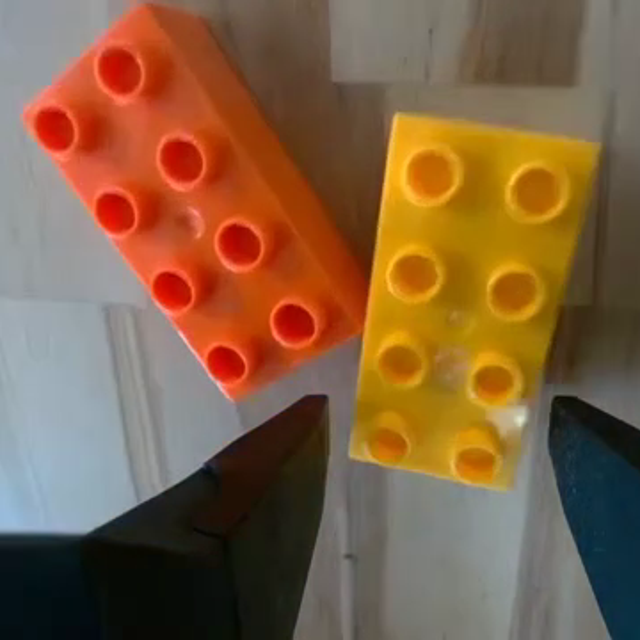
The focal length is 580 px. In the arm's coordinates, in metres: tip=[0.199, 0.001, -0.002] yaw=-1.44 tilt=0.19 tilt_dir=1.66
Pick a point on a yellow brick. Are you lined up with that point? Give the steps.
Yellow brick: at (477, 297)
Spot straight below the gripper: (449, 425)
Gap right in the image: about 0.005 m
Gap up in the image: about 0.028 m
Image right, in the arm's axes = (cos(yaw), sin(yaw)) = (cos(-1.44), sin(-1.44)) = (0.130, -0.991)
Image up, in the arm's axes = (-sin(yaw), cos(yaw)) = (0.991, 0.130)
Move = gap right * image right + gap up * image up = 0.005 * (0.130, -0.991) + 0.028 * (0.991, 0.130) = (0.028, -0.001) m
Goal = tip + move = (0.199, 0.001) + (0.028, -0.001) = (0.227, 0.000) m
Distance to move = sqrt(0.028^2 + (-0.001)^2) = 0.028 m
Lined up (within 0.02 m)? 0.028 >= 0.02, so no
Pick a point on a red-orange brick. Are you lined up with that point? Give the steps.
Red-orange brick: at (194, 221)
Spot straight below the gripper: (449, 425)
Gap right in the image: about -0.045 m
Gap up in the image: about 0.039 m
Image right, in the arm's axes = (cos(yaw), sin(yaw)) = (cos(-1.44), sin(-1.44)) = (0.130, -0.991)
Image up, in the arm's axes = (-sin(yaw), cos(yaw)) = (0.991, 0.130)
Move = gap right * image right + gap up * image up = -0.045 * (0.130, -0.991) + 0.039 * (0.991, 0.130) = (0.033, 0.050) m
Goal = tip + move = (0.199, 0.001) + (0.033, 0.050) = (0.232, 0.051) m
Distance to move = sqrt(0.033^2 + 0.050^2) = 0.060 m
Lined up (within 0.02 m)? 0.060 >= 0.02, so no
